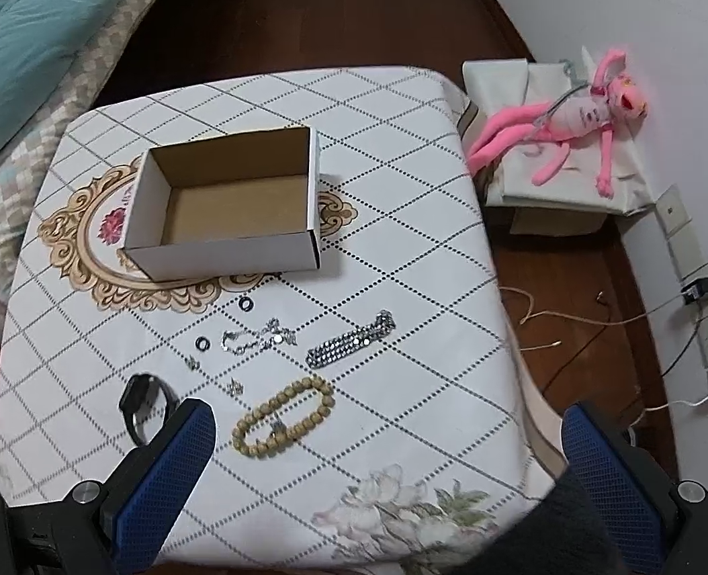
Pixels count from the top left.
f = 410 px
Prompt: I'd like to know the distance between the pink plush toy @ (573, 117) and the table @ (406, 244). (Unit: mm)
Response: Roughly 605 mm.

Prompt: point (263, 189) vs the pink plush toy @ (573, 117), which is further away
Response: The pink plush toy @ (573, 117).

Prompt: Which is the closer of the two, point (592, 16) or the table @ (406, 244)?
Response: The table @ (406, 244).

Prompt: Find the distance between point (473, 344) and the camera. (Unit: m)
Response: Roughly 0.36 m.

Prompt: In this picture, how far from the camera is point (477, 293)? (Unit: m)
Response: Roughly 0.38 m.

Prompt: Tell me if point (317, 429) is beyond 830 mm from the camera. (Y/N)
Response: N.

